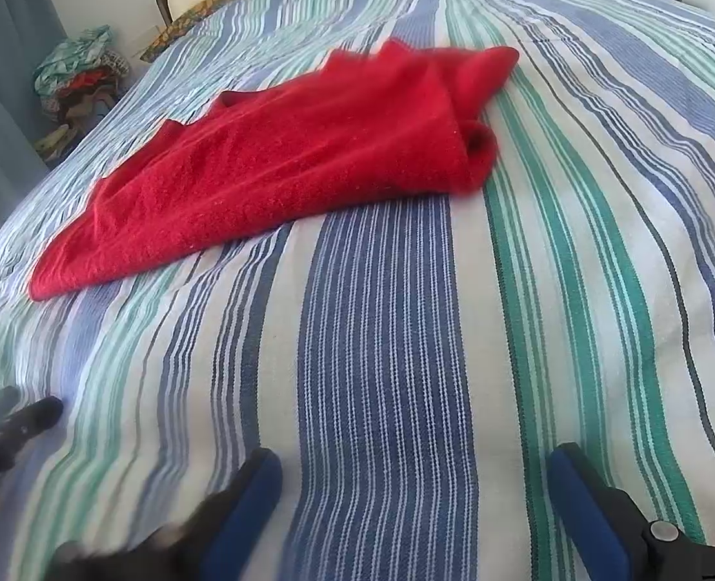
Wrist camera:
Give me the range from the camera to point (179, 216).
21.4 cm
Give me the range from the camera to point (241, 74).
57.7 cm
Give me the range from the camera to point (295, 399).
11.7 cm
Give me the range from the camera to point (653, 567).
4.4 cm
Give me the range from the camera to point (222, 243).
19.6 cm
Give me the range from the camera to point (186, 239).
20.2 cm
